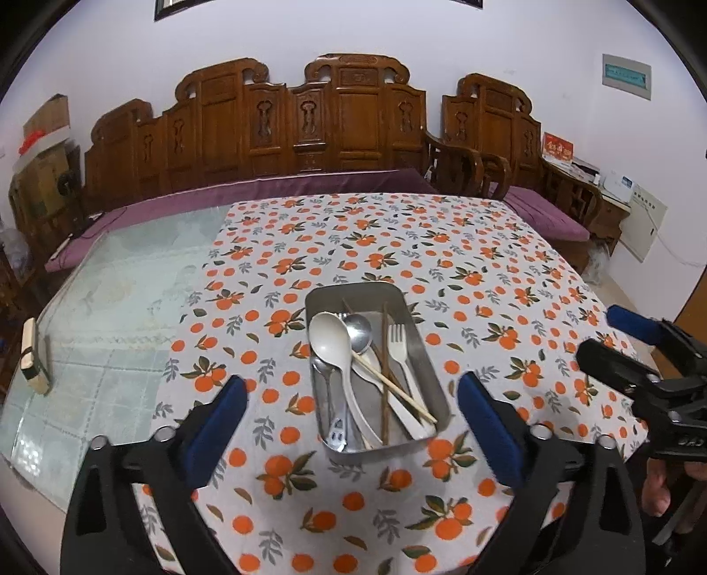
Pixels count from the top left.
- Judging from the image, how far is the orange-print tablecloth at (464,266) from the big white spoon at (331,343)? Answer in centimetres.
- around 31.8 centimetres
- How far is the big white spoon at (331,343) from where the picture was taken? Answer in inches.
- around 11.9 inches
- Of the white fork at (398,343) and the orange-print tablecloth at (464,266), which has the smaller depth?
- the white fork
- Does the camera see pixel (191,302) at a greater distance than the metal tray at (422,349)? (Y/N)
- Y
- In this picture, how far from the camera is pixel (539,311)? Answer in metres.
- around 0.398 metres
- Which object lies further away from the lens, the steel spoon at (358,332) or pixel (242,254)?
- pixel (242,254)
